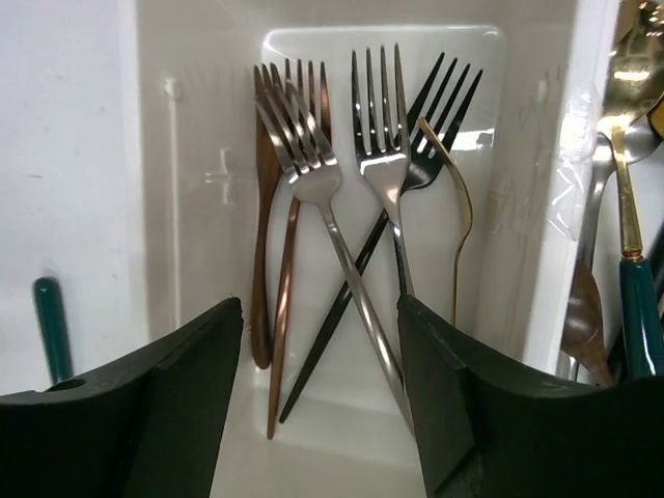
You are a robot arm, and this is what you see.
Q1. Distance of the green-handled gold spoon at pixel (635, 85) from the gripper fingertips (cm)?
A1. 13.5 centimeters

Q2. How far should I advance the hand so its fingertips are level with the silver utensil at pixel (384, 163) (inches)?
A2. 3.1 inches

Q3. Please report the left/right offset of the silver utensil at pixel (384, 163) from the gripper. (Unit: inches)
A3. right: 1.2 inches

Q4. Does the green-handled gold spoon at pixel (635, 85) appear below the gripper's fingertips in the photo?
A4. no

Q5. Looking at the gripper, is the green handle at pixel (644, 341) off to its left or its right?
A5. right

